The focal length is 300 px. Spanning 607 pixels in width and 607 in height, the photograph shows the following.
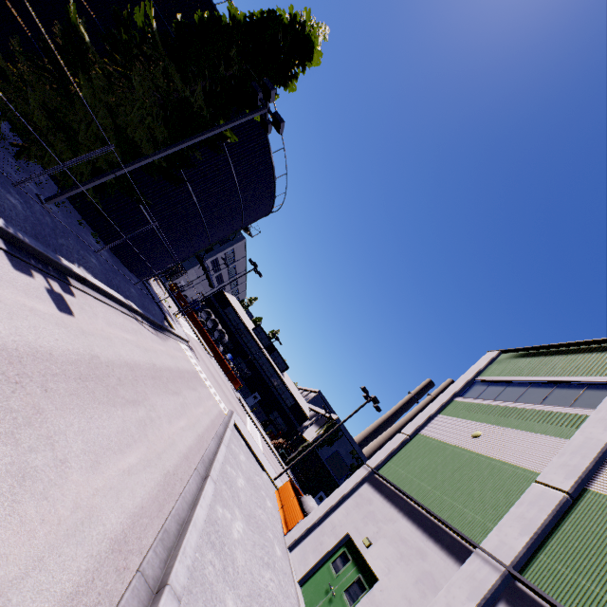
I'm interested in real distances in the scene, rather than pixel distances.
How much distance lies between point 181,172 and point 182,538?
18427 millimetres

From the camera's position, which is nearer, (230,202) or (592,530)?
(592,530)

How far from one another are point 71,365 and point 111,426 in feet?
4.86

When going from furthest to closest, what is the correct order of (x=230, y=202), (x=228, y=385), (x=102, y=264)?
(x=228, y=385)
(x=230, y=202)
(x=102, y=264)

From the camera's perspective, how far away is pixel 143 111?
42.1ft

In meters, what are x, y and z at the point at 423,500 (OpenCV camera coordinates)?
(4.34, 7.12, 10.98)

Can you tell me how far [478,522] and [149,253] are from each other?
22.1m

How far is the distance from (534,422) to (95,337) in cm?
1468

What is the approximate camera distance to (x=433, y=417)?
1580 cm

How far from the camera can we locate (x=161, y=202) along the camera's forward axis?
61.4 ft

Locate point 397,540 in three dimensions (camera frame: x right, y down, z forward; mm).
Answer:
(3136, 7864, 10086)

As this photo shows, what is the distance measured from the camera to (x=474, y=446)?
11.9m

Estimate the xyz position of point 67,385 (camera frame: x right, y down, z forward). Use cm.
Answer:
(-437, 152, 562)

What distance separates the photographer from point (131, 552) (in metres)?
4.48

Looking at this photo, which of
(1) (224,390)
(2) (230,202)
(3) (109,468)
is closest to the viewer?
(3) (109,468)

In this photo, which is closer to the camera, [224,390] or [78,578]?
[78,578]

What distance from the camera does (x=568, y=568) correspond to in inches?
256

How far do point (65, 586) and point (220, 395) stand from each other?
2471cm

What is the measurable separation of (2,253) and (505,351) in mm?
21046

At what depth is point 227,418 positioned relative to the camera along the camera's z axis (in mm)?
21234

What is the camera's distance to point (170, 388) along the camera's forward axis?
1232cm

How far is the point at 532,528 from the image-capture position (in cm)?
748

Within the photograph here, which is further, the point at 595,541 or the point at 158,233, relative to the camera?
the point at 158,233
